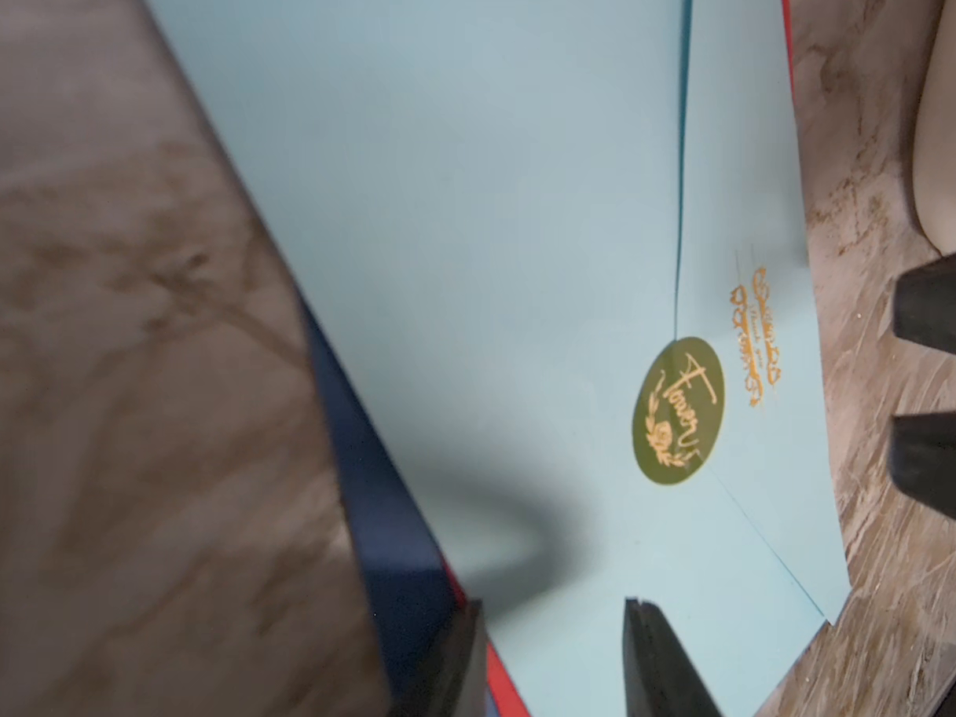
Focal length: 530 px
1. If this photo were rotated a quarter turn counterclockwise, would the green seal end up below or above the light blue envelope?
above
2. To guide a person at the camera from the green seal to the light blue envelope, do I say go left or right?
left
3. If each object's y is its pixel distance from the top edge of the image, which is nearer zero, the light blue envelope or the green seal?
the light blue envelope
